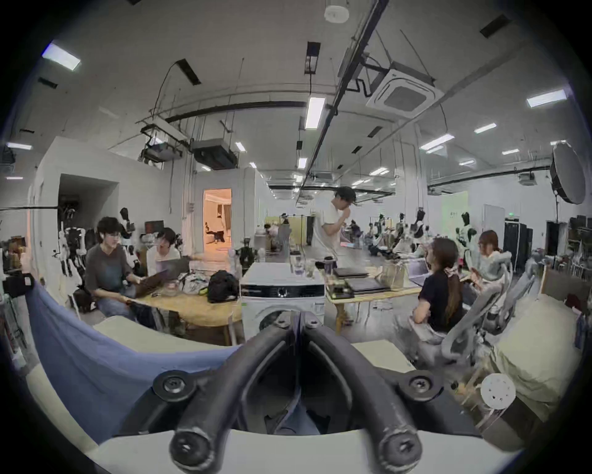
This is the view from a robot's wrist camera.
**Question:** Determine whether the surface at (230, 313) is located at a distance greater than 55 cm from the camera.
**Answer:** Yes

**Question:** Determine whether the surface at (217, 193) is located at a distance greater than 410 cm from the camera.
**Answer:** Yes

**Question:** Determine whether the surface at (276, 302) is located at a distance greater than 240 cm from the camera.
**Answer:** No

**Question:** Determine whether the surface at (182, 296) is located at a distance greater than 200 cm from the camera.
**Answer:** No

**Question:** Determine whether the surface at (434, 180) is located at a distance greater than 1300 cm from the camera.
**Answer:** No

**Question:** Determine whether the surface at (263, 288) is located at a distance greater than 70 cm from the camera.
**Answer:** Yes

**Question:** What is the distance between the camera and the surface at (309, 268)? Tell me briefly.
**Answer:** Close to 126.8 cm.

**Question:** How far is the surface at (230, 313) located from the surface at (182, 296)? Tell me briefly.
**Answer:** 42.5 cm or so.

